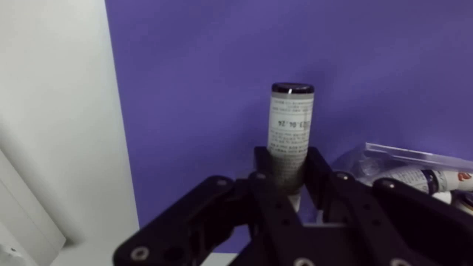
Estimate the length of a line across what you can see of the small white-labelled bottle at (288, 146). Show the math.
Physical size ~ 2.3 cm
Edge pixels: (266, 144), (307, 148)
Apparent size = sqrt((307 - 266)**2 + (148 - 144)**2) = 41 px
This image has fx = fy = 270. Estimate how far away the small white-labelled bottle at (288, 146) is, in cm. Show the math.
Distance from the camera = focal length * physical size / apparent size = 270 * 2.3 / 41 = 15.1 cm
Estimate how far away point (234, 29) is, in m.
0.189
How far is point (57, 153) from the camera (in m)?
0.234
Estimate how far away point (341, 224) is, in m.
0.100
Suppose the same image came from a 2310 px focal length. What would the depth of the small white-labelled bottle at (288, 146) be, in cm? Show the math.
Distance from the camera = focal length * physical size / apparent size = 2310 * 2.3 / 41 = 129.6 cm
